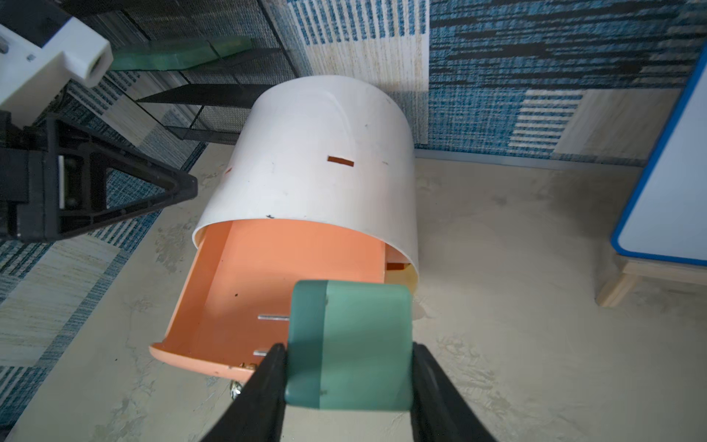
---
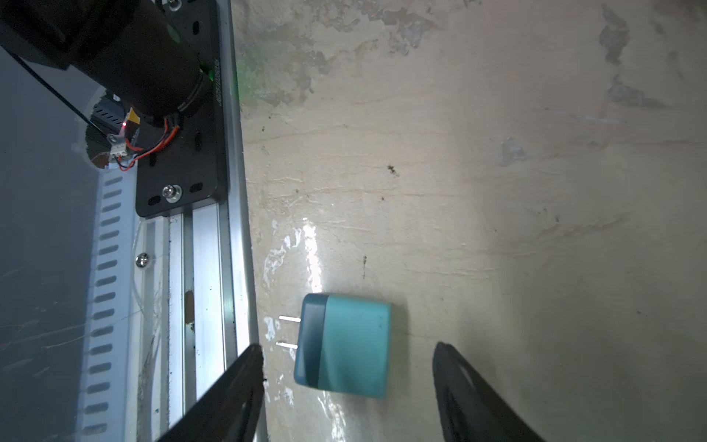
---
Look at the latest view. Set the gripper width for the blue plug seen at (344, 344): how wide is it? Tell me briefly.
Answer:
1.8 inches or so.
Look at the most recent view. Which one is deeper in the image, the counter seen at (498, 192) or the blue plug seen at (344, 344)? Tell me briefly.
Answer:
The counter is deeper.
